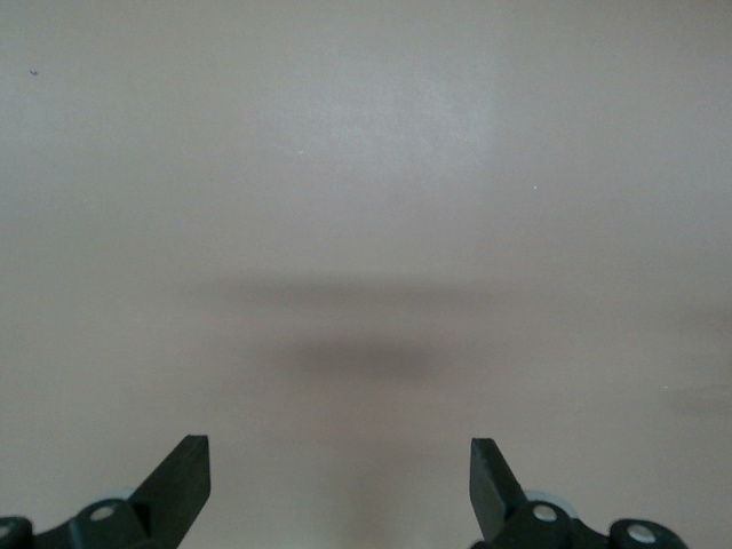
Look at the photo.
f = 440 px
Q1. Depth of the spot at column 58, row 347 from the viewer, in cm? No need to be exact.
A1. Roughly 56 cm from the viewpoint.

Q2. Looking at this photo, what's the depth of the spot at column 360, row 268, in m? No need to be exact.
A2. It's roughly 0.53 m from the lens.

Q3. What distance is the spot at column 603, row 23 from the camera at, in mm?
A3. Roughly 480 mm from the viewpoint.

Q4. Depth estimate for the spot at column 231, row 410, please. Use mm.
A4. The camera is 570 mm from the spot at column 231, row 410.

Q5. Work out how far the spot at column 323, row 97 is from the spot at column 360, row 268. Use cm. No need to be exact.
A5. ~20 cm

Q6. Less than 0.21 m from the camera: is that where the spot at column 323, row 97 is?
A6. no

